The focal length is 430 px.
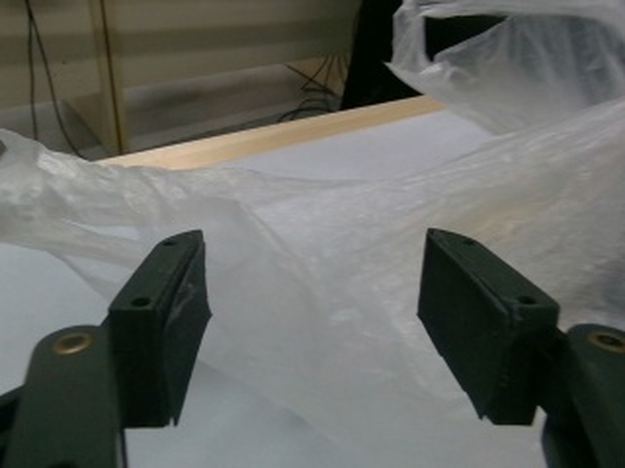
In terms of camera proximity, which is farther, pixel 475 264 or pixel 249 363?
pixel 249 363

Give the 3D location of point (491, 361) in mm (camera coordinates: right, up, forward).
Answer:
(32, -23, 79)

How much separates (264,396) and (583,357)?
0.173 meters

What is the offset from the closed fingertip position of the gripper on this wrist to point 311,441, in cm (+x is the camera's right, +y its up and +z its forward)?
(0.0, -9.2, 8.8)

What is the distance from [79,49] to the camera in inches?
47.49

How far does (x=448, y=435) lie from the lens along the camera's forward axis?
0.212 metres

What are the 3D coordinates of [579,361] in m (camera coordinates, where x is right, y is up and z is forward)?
(0.039, -0.019, 0.066)

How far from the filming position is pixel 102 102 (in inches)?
55.38

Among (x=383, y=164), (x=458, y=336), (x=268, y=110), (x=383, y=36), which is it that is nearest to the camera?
(x=458, y=336)

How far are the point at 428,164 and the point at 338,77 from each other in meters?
2.196

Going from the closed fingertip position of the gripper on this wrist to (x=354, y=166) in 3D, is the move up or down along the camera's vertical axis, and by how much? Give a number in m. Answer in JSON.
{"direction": "up", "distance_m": 0.069}

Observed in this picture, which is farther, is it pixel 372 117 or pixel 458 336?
pixel 372 117

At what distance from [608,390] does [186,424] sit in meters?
0.182

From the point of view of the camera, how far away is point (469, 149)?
0.459 metres

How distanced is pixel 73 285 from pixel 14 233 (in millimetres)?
141

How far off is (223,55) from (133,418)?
1761mm

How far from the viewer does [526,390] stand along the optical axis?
78mm

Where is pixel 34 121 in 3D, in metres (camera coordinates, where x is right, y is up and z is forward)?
(-0.913, 0.370, 1.307)

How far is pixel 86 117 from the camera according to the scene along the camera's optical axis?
150.2cm

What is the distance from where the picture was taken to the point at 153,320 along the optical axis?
0.204 ft

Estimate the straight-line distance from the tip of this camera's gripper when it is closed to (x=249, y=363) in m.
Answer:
0.122

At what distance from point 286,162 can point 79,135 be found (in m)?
1.441

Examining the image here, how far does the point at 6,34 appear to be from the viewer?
1056 mm

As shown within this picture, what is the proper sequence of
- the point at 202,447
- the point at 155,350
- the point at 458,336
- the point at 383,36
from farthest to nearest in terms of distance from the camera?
the point at 383,36 > the point at 202,447 > the point at 458,336 > the point at 155,350

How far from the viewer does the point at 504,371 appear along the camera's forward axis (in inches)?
3.03

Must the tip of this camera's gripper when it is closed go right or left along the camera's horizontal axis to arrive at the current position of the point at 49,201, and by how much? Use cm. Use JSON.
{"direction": "left", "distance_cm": 7.6}

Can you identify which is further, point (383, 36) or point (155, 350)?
point (383, 36)
